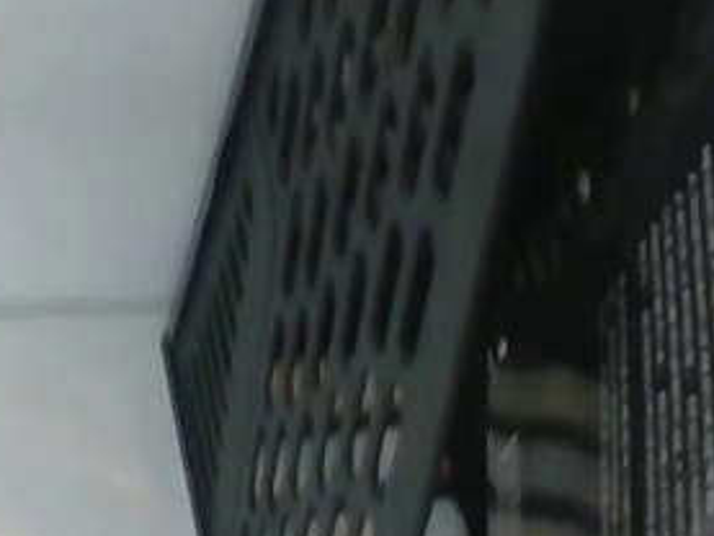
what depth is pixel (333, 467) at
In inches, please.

About 12.0 in.

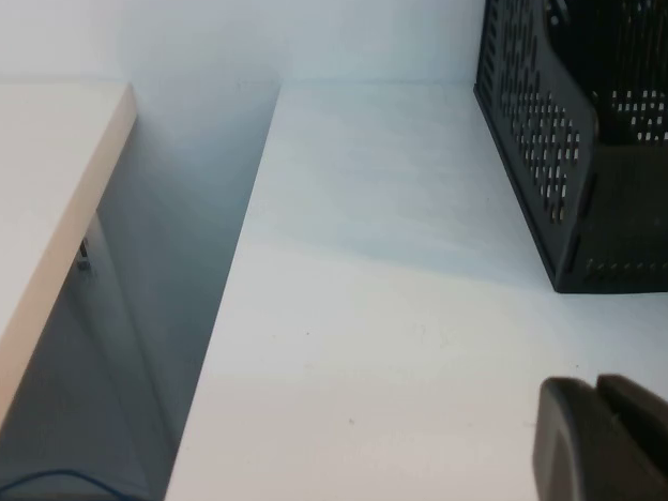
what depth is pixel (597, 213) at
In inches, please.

About 13.2 in.

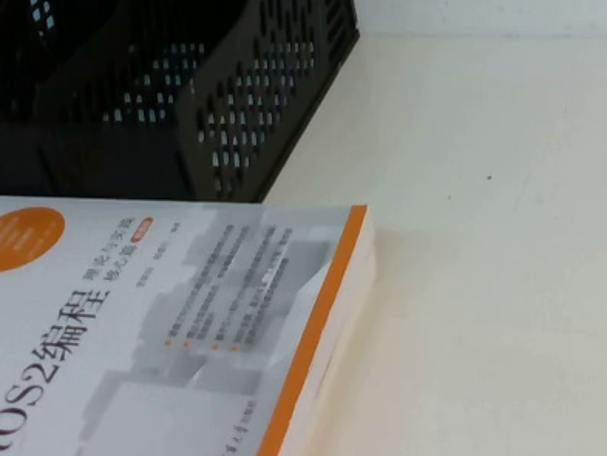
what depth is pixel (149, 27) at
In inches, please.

About 26.3 in.

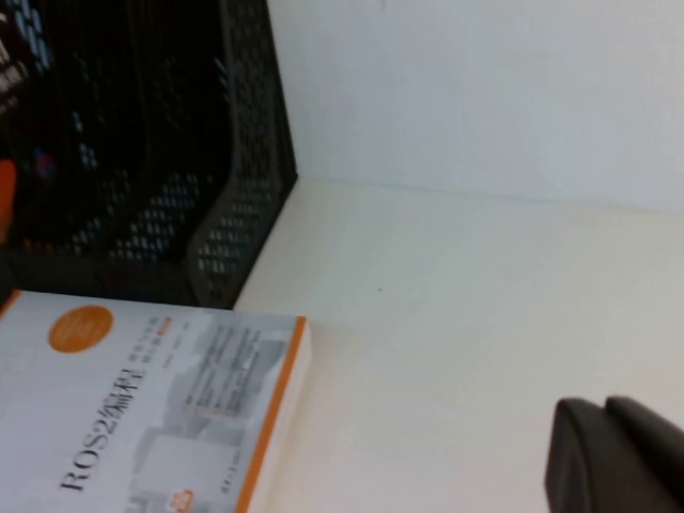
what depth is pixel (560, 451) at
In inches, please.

About 4.4 in.

